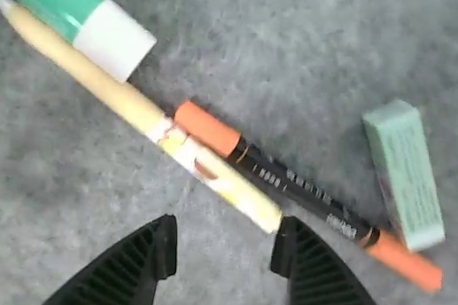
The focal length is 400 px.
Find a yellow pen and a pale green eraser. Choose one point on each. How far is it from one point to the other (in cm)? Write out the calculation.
Yellow pen: at (128, 103), depth ≈ 15.5 cm
Pale green eraser: at (393, 127), depth ≈ 15.8 cm
Gap in the image plane ≈ 10.5 cm
Depth gap = 15.8 - 15.5 = 0.3 cm
Straight-line distance = sqrt(gap in the image plane^2 + depth gap^2) = sqrt(10.5^2 + 0.3^2) = 10.5 cm
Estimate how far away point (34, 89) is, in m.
0.159
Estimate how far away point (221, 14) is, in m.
0.153
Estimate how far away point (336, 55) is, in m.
0.159
